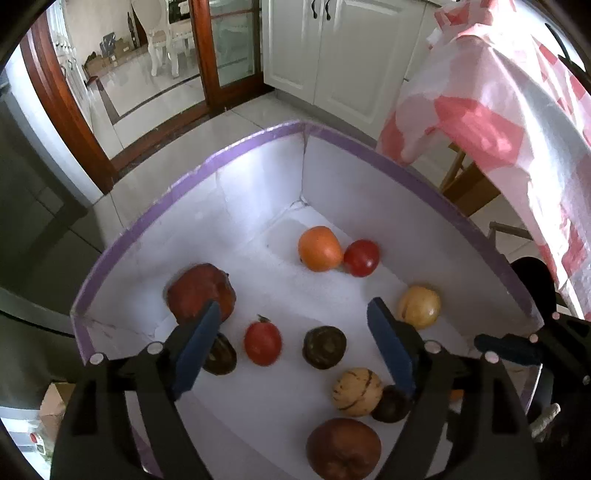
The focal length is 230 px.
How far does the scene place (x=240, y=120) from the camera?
1.064 m

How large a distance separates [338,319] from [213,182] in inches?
6.48

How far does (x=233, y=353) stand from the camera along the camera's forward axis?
17.4 centimetres

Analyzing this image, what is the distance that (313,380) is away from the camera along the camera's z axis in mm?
180

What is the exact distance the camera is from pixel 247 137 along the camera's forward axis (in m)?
0.153

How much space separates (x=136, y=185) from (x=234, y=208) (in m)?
0.995

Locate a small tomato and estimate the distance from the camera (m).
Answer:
(263, 342), 0.175 m

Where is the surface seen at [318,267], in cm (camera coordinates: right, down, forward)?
(2.2, 2.3, 21.2)

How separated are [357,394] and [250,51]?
1.537 metres

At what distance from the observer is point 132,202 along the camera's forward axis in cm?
82.1

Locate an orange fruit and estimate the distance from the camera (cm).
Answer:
(319, 247), 20.6 cm

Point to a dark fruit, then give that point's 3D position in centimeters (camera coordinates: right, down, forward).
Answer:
[324,346], at (2.4, 8.6, 17.5)

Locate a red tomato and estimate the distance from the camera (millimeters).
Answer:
[362, 257], 207 millimeters

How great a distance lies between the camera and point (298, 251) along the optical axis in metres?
0.237

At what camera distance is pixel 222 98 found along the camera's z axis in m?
1.078

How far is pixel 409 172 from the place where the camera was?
0.145m

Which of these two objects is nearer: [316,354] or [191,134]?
[316,354]

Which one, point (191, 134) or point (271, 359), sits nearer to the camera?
point (271, 359)

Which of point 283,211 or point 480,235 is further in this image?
point 283,211

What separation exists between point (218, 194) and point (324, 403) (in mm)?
206

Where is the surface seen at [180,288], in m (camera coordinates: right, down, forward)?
(-0.095, 0.038, 0.169)

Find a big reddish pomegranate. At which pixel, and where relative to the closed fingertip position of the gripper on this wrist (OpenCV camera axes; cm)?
(200, 291), offset (-7.6, 0.4, 3.8)

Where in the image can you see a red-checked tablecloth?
(491, 110)
